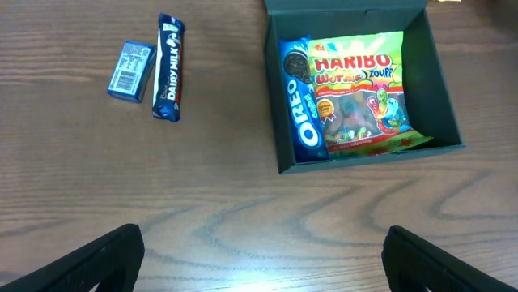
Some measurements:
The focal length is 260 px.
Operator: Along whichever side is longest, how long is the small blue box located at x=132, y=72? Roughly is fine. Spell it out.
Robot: eight centimetres
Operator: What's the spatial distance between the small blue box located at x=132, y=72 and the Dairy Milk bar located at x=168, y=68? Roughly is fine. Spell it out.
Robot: five centimetres
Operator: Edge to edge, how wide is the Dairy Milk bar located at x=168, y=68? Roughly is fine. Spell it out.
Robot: three centimetres
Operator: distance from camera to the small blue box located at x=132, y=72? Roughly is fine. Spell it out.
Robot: thirty-four centimetres
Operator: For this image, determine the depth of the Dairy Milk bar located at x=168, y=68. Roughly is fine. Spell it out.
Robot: thirty-four centimetres
